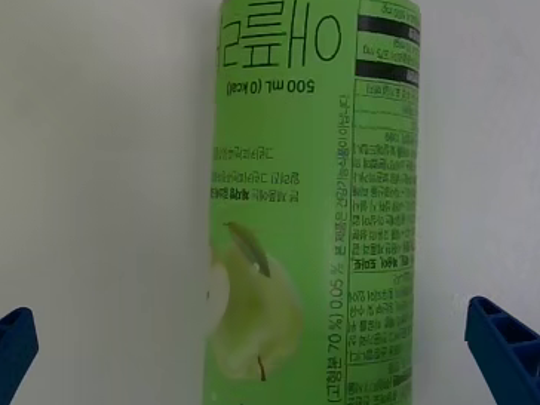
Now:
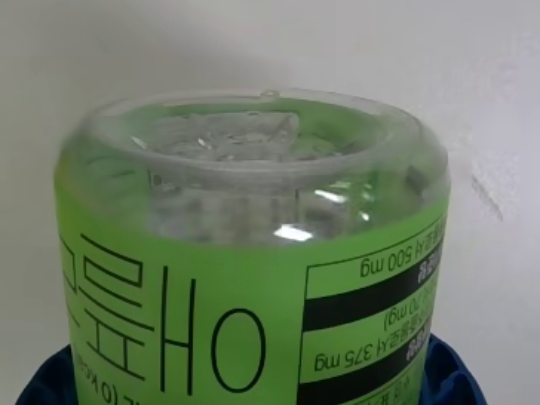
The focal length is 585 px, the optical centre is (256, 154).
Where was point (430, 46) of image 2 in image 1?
out of view
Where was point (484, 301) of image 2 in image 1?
[520, 164]
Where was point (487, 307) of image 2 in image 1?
[523, 170]
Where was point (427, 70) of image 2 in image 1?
out of view
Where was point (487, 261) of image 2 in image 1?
[523, 125]
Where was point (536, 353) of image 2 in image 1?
out of view
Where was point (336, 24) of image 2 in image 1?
out of view
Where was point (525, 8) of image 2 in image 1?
out of view
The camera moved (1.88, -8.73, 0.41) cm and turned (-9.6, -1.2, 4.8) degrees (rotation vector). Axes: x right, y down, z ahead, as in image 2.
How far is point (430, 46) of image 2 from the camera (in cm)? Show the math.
Match in image 1: out of view, so can't triangulate
Estimated depth: about 18.8 cm
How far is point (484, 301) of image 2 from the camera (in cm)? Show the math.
Match in image 1: (520, 164)
Lens distortion: small
Corrected for the turn = (520, 164) rotated by (9.6, 1.2, -4.8) degrees = (535, 42)
Parallax in y = 42 - 301 = -259 px
Pixels from centre = 42 - 154 = -112 px
Depth = (focal length * move down - pixels from centre * move ahead) / parallax = (585 * (-8.73) - (-112) * 0.41) / (-259) = (-5107.05 - (-45.92)) / (-259) = -5061.13 / (-259) = 19.5 cm
